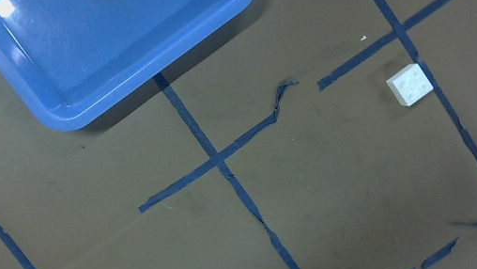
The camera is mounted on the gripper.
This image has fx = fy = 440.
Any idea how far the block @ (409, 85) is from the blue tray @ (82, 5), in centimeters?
roughly 34.8cm
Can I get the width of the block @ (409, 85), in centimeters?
roughly 3.5cm
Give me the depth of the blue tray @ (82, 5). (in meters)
roughly 0.452m
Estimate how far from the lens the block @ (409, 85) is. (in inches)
roughly 17.7in
